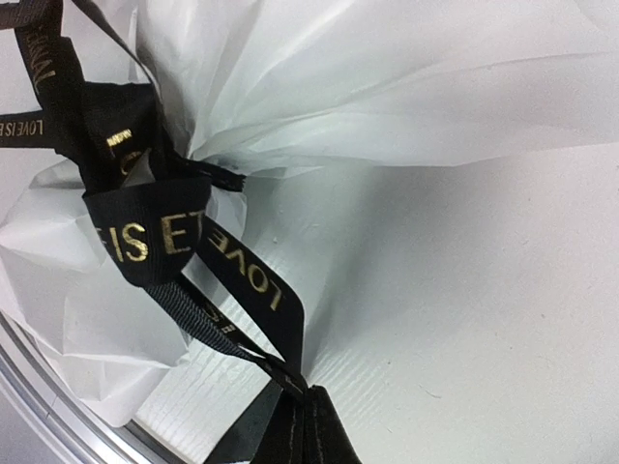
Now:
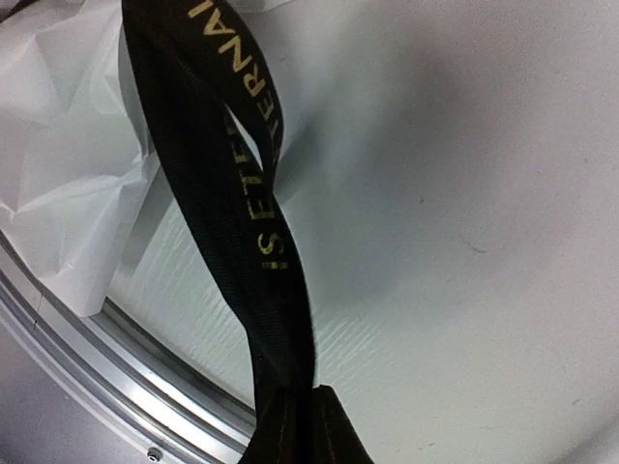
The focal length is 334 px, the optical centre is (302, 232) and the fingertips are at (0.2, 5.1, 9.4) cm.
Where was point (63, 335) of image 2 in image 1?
[75, 429]
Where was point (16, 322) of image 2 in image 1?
[28, 408]
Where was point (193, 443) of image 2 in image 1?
out of view
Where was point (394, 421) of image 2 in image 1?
out of view
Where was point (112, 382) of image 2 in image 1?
out of view
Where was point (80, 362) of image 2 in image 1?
[88, 449]
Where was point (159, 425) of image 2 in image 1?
out of view
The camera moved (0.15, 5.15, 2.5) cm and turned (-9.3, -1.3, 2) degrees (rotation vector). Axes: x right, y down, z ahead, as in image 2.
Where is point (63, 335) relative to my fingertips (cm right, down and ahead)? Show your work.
In image 1: (75, 429)
Lens distortion: too large to triangulate
Depth ~ 17.1 cm
Right of the camera ~ -15.5 cm
Down from the camera ~ 6.7 cm
From the fingertips = (right, down, depth) - fingertips = (-15.5, 6.7, 17.1) - (0.2, 5.1, 9.4) = (-15.7, 1.6, 7.7) cm
Is that point where the fingertips would close? no
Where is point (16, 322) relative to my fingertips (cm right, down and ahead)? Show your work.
In image 1: (28, 408)
Lens distortion: too large to triangulate
Depth ~ 17.3 cm
Right of the camera ~ -20.6 cm
Down from the camera ~ 6.5 cm
From the fingertips = (right, down, depth) - fingertips = (-20.6, 6.5, 17.3) - (0.2, 5.1, 9.4) = (-20.8, 1.4, 7.9) cm
Is that point where the fingertips would close? no
